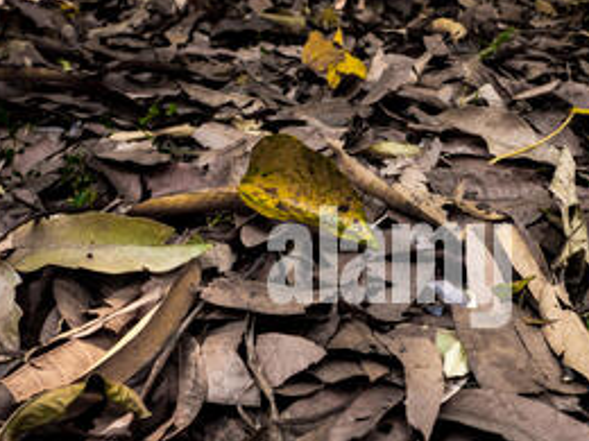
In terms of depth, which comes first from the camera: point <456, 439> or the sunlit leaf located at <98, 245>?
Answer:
Point <456, 439>.
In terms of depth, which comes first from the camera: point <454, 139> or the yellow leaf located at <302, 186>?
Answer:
The yellow leaf located at <302, 186>.
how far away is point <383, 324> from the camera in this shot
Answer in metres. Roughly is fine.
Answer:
About 0.44 m.
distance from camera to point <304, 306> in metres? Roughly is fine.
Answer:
About 0.43 m.
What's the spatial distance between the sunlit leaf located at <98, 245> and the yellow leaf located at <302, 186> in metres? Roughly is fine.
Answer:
About 0.15 m.
